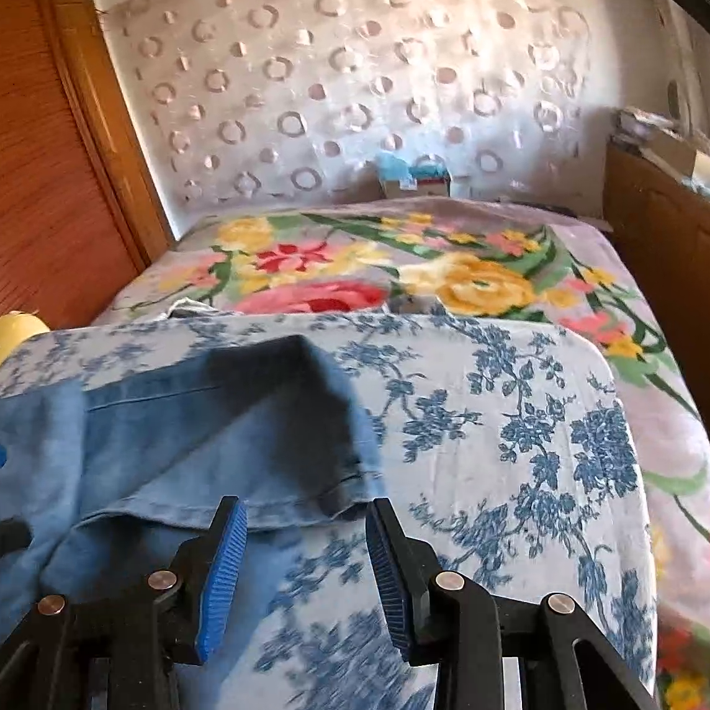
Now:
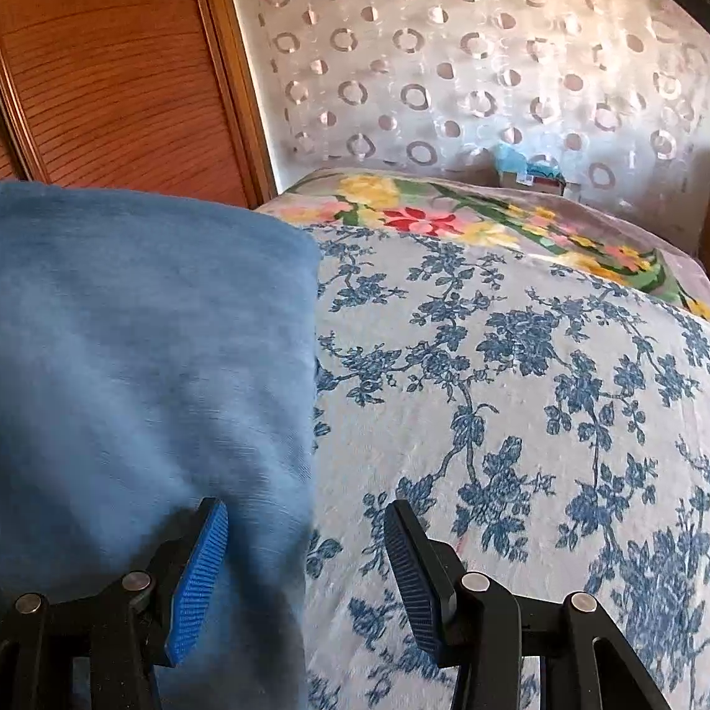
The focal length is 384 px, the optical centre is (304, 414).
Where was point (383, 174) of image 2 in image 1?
[262, 213]
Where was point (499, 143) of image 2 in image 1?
[380, 152]
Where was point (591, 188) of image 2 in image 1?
[480, 177]
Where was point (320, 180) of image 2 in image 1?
[200, 233]
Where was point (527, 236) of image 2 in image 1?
[400, 247]
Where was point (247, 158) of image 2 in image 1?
[129, 223]
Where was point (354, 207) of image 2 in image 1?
[228, 256]
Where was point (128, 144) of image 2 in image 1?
[10, 237]
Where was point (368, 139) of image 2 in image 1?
[252, 175]
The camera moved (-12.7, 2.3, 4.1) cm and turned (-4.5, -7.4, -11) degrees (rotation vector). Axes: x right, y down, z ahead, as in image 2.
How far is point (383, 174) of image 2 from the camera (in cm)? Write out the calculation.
Same point in image 1: (262, 213)
Lens distortion: too large to triangulate
Estimated depth ≈ 111.7 cm
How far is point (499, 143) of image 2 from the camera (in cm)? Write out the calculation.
Same point in image 1: (380, 152)
Lens distortion: too large to triangulate
Estimated depth ≈ 129.5 cm
